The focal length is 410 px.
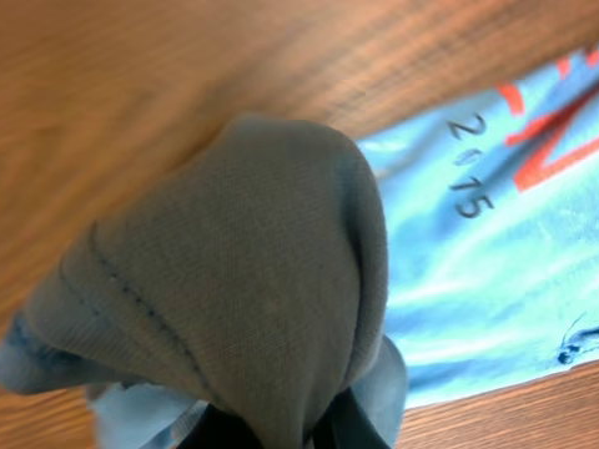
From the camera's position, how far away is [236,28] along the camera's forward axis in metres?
0.187

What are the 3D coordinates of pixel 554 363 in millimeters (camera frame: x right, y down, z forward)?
(142, 78, 228)

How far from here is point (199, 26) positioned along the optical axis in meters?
0.187

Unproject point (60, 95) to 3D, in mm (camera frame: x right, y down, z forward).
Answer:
(-117, -63, 193)

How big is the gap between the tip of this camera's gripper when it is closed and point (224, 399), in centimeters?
2.6

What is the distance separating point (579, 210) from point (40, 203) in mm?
276

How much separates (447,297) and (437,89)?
106 mm

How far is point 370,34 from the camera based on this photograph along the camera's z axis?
188 mm

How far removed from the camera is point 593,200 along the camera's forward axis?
0.206m

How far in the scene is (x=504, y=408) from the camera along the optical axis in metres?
0.235

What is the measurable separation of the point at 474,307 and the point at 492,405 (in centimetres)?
6.4

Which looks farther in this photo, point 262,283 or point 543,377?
point 543,377

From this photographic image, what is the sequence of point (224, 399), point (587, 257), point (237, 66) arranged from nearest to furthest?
point (224, 399) → point (237, 66) → point (587, 257)

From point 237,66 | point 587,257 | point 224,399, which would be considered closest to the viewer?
point 224,399

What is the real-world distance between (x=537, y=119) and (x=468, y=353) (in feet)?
0.416

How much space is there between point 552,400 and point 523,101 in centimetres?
16.8

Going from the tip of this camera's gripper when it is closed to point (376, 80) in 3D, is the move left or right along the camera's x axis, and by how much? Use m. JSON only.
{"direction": "right", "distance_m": 0.040}

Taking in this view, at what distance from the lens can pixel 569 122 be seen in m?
0.198

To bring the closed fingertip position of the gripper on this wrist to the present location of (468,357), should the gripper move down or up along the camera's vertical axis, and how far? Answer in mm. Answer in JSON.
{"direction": "down", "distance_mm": 39}

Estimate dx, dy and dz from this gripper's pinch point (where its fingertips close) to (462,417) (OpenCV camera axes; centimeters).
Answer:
(9.8, 7.8, 14.1)

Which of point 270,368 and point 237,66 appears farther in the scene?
point 237,66

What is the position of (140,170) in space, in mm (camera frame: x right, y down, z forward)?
(-80, -27, 201)

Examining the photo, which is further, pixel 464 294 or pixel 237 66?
pixel 464 294

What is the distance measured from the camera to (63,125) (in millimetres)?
196

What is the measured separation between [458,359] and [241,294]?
0.608 feet

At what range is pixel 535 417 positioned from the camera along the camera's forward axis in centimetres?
23.6

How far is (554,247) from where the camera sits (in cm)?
21.1
